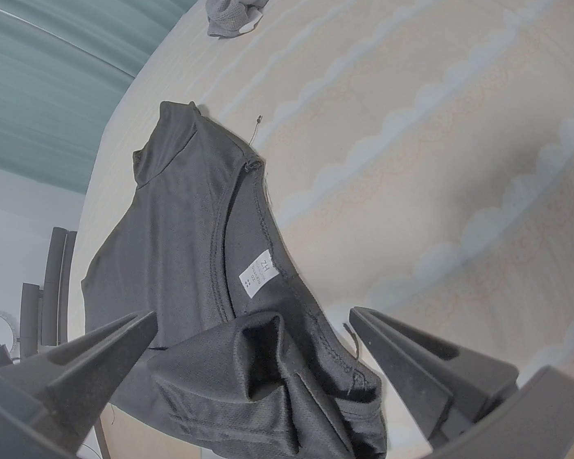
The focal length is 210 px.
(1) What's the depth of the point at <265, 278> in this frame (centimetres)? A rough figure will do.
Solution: 14 cm
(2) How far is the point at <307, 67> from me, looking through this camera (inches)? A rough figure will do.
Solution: 6 in
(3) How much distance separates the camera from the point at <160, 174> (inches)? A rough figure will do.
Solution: 10 in
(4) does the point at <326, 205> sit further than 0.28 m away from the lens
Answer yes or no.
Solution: No
